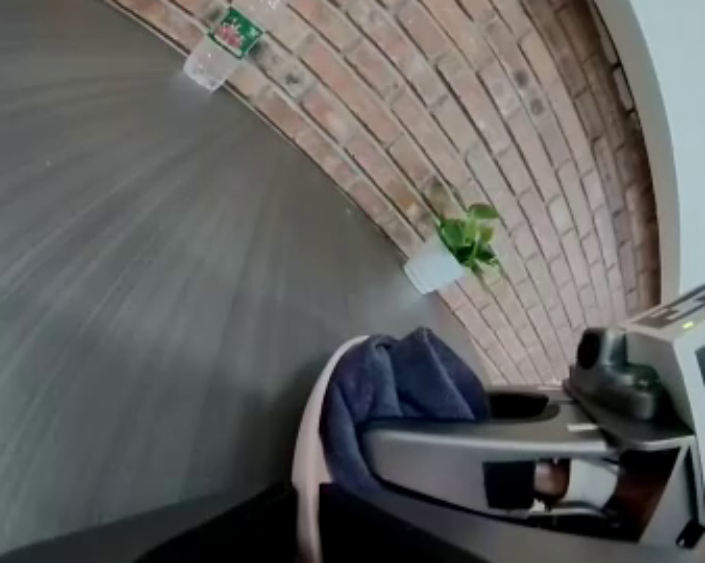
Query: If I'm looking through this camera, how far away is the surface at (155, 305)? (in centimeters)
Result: 12.3 centimeters
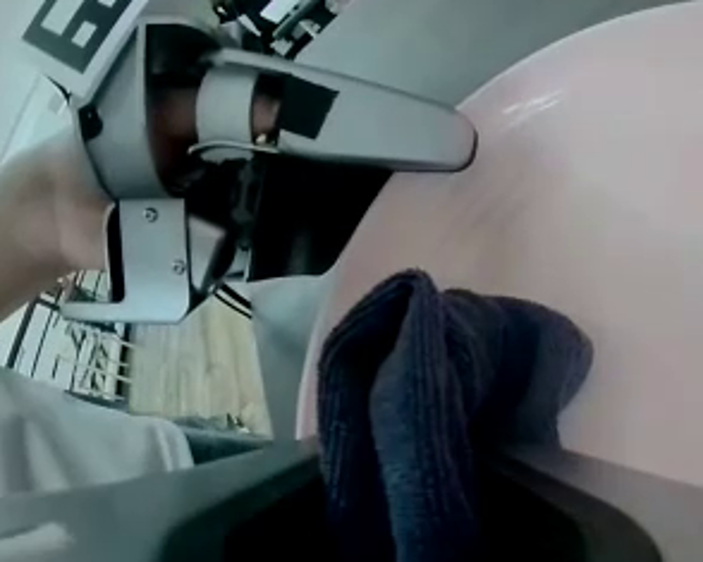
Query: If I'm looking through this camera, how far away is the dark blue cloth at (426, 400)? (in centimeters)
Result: 7.5 centimeters
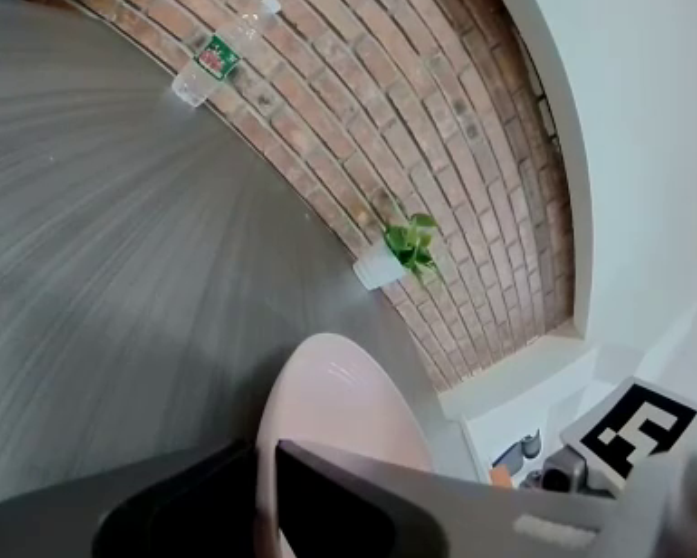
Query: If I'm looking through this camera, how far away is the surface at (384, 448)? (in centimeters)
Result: 23.4 centimeters
